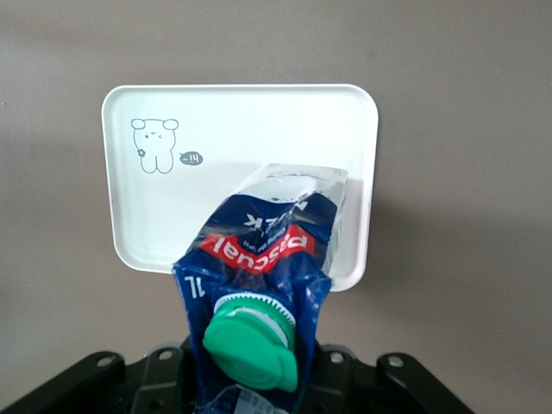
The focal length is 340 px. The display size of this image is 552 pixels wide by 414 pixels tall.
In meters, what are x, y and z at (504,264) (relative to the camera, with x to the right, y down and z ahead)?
(0.236, 0.059, 0.346)

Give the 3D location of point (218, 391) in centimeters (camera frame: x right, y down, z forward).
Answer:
(-2.1, 6.5, 11.8)

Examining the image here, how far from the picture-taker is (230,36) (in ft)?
1.146

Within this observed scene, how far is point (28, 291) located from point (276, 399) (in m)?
0.537

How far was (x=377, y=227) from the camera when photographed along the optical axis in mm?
363

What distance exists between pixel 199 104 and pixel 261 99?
0.235ft

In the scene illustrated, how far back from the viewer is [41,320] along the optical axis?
1.598 feet

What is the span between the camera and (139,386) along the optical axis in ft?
0.327

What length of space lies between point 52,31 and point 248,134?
264 millimetres

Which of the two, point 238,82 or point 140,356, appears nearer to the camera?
point 238,82

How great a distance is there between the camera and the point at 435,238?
1.160ft

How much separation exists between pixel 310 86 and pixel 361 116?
61 mm

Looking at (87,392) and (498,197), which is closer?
(87,392)

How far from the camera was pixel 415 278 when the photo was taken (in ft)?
1.205

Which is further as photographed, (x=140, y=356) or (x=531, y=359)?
(x=140, y=356)

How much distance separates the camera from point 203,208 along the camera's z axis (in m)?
0.398

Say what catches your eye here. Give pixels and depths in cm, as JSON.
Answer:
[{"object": "green cap", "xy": [251, 341], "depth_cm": 11.0}]

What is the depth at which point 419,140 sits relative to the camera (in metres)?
0.336
